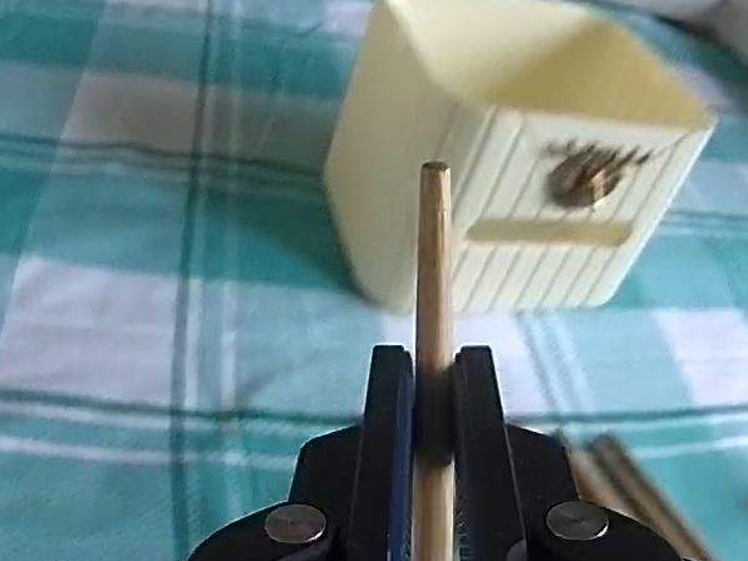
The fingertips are 172 millimetres off the table.
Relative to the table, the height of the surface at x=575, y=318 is 0 millimetres.
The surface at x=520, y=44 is 97 millimetres above the table.
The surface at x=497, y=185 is 85 millimetres above the table.
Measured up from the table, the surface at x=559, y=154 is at 106 millimetres.
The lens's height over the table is 272 millimetres.
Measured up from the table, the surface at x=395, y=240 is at 39 millimetres.
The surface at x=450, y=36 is 96 millimetres above the table.
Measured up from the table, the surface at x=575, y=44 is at 104 millimetres.
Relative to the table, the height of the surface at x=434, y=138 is 100 millimetres.
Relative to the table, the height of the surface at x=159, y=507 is 0 millimetres.
